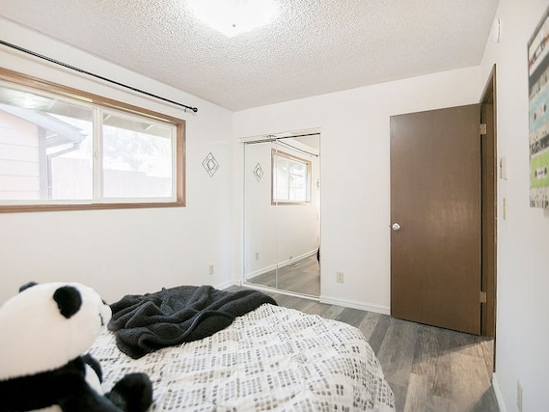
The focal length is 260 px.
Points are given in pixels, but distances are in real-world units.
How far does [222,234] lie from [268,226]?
0.69 meters

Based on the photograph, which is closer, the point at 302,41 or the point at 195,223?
the point at 302,41

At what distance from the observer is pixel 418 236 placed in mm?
2673

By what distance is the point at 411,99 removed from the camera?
283 centimetres

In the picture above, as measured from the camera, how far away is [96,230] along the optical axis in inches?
89.2

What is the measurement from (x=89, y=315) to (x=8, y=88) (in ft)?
6.91

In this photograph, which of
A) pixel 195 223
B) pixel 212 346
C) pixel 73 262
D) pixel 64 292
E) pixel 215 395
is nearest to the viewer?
pixel 64 292

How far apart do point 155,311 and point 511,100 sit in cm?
220

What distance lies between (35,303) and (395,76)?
3254mm

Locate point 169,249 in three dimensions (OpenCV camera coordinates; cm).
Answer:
(-119, 49, 292)

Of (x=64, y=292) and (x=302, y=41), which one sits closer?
(x=64, y=292)

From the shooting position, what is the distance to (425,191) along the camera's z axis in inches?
104

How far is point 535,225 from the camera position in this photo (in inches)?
44.7

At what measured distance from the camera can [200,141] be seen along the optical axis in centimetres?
334

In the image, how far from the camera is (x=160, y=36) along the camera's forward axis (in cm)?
201

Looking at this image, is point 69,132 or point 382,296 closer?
point 69,132

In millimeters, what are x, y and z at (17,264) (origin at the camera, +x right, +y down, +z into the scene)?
(-1855, 426, 1805)

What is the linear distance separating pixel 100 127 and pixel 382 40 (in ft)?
8.34

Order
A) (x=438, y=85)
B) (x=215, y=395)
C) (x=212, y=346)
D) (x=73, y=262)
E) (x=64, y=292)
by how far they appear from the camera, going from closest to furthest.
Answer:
(x=64, y=292)
(x=215, y=395)
(x=212, y=346)
(x=73, y=262)
(x=438, y=85)

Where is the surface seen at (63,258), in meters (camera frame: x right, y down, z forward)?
(-1.71, 0.42, 2.04)

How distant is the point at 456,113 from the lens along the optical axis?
2.50 meters

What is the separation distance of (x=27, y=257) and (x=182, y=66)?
6.77 feet

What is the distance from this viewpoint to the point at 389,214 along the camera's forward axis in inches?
114
